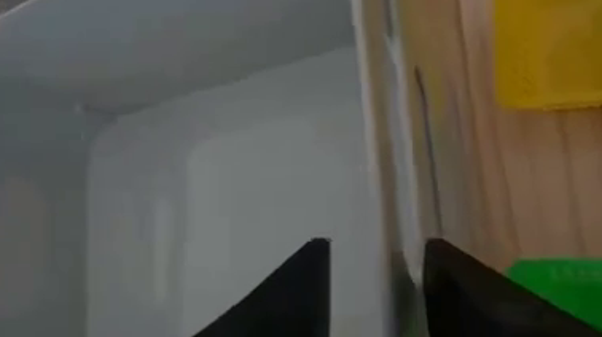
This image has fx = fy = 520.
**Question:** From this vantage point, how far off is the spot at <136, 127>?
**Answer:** Around 24.2 cm.

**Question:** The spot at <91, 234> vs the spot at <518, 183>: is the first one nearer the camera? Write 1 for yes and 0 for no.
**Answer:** 1

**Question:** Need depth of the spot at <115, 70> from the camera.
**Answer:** Around 21.5 cm.

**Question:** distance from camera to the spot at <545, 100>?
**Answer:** Around 26.6 cm.

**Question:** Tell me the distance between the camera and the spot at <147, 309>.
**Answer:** Around 23.2 cm.

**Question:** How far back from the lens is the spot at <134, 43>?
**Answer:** Around 19.6 cm.

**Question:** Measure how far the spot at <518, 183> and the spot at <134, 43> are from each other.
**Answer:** Around 23.3 cm.

